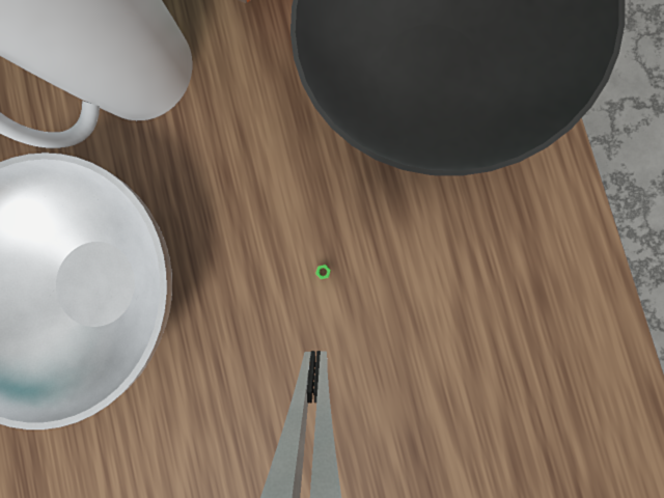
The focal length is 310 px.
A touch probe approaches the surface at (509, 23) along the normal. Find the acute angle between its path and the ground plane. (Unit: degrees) 50
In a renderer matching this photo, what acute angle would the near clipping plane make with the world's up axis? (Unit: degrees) 84
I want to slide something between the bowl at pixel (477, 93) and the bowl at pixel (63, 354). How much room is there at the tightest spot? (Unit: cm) 12.4
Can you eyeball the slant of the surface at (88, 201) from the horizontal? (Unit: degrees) 35
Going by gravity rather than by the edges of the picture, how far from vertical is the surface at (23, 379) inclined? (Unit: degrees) 48
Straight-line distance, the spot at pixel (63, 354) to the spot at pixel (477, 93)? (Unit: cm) 36.5
